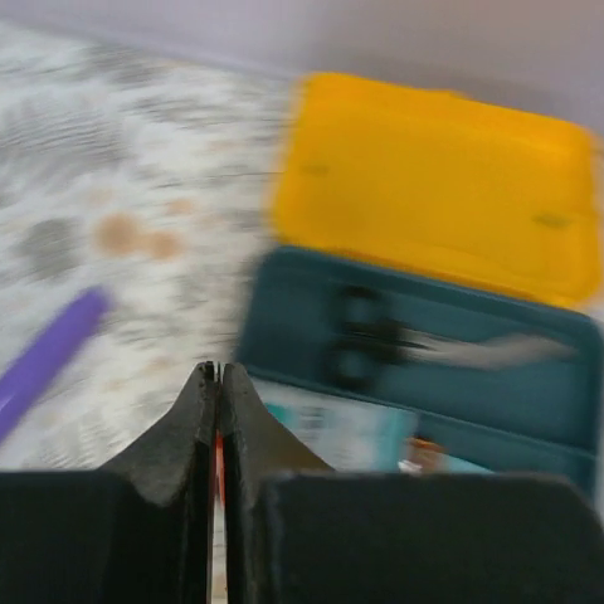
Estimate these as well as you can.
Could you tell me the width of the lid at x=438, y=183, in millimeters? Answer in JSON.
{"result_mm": 214}
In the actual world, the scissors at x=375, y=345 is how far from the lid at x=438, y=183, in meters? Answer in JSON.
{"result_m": 0.151}
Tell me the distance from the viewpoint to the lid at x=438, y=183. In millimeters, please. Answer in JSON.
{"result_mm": 403}
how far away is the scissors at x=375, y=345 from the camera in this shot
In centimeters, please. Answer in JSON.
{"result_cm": 33.3}
